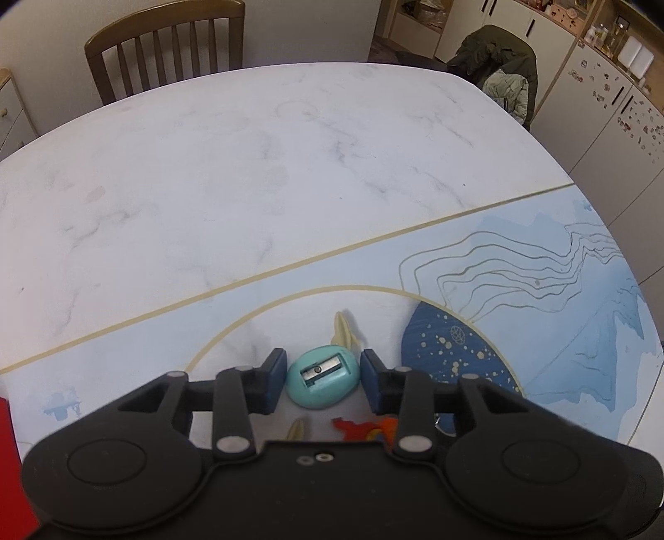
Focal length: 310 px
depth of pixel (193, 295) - 6.9 inches
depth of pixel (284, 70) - 12.4 inches
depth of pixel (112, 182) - 8.2 inches
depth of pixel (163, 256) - 7.3 inches
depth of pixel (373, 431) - 5.6 inches
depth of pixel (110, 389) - 5.6 inches
